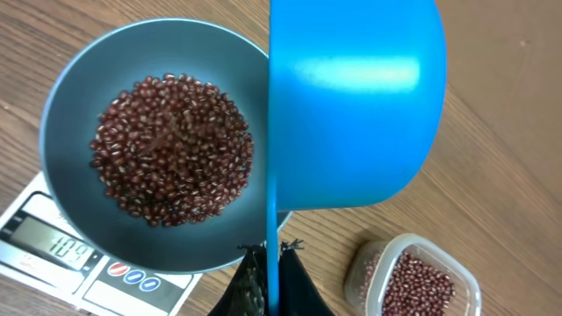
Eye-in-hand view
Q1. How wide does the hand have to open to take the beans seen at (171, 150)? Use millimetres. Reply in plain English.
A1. From the image, the width of the beans seen at (171, 150) is estimated at 119 mm.

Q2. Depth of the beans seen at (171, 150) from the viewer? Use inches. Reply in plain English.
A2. Looking through the camera, the beans seen at (171, 150) is about 8.7 in away.

